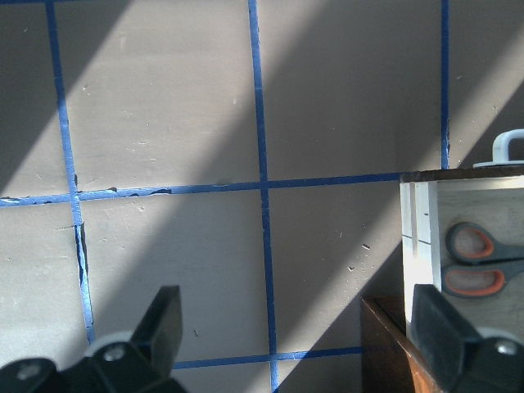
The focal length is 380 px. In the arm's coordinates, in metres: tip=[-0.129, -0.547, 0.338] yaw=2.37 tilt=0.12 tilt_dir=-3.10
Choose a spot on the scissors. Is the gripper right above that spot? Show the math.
Scissors: pixel (492, 262)
Where the gripper would land: (262, 194)
Gap right in the image: about 0.233 m
Gap up in the image: about -0.061 m
Image right, in the arm's axes = (cos(yaw), sin(yaw)) = (cos(2.37), sin(2.37)) = (-0.717, 0.697)
Image up, in the arm's axes = (-sin(yaw), cos(yaw)) = (-0.697, -0.717)
Move = gap right * image right + gap up * image up = 0.233 * (-0.717, 0.697) + (-0.061) * (-0.697, -0.717) = (-0.125, 0.206) m
New position = tip + move = (-0.129, -0.547) + (-0.125, 0.206) = (-0.254, -0.341) m
Distance to move = sqrt((-0.125)^2 + 0.206^2) = 0.241 m
Lined up (within 0.02 m)? 0.241 >= 0.02, so no
